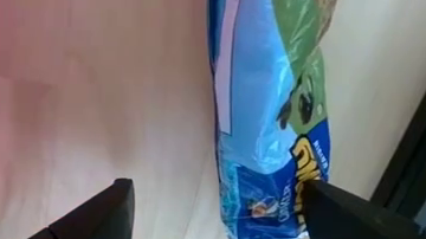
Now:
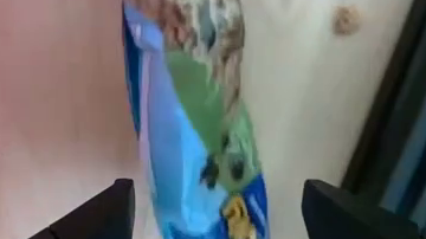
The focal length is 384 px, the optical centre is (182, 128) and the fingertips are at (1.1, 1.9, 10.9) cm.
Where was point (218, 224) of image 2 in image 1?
[287, 163]
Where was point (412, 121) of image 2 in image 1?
out of view
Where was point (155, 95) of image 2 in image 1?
[245, 19]
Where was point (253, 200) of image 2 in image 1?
[318, 146]
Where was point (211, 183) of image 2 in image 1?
[283, 122]
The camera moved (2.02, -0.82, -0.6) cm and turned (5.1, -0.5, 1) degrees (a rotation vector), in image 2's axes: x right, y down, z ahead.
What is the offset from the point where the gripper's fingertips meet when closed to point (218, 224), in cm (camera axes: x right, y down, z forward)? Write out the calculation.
Same point in image 1: (287, 163)
Lens distortion: small
With the camera's turn undone = (287, 163) rotated by (-5.1, 0.5, -1) degrees = (293, 196)
Disparity in x = 293 - 218 = 75 px
Pixels from centre = 293 - 182 = 111 px
Depth = (focal length * move right - pixels from centre * move ahead) / disparity = (384 * 2.02 - 111 * (-0.6)) / 75 = (775.68 - (-66.6)) / 75 = 842.28 / 75 = 11.2 cm
Right of the camera = (x - centre x) * depth / focal length = (218 - 182) * 11.2 / 384 = 1.1 cm
Down from the camera = (y - centre y) * depth / focal length = (224 - 128) * 11.2 / 384 = 2.8 cm
Offset = (right, down, depth) - fingertips = (1.1, 2.8, 11.2) - (1.1, 1.9, 10.9) = (0.0, 0.9, 0.3) cm
Would closing now pinch that exact spot? yes
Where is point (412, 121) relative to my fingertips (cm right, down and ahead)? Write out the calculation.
Same point in image 1: out of view, so can't triangulate
Depth by eye: about 11.1 cm
Right of the camera = (x - centre x) * depth / focal length = (412 - 182) * 11.1 / 384 = 6.6 cm
Down from the camera = (y - centre y) * depth / focal length = (121 - 128) * 11.1 / 384 = -0.2 cm
Offset = (right, down, depth) - fingertips = (6.6, -0.2, 11.1) - (1.1, 1.9, 10.9) = (5.5, -2.1, 0.2) cm
Would closing now pinch that exact spot? no
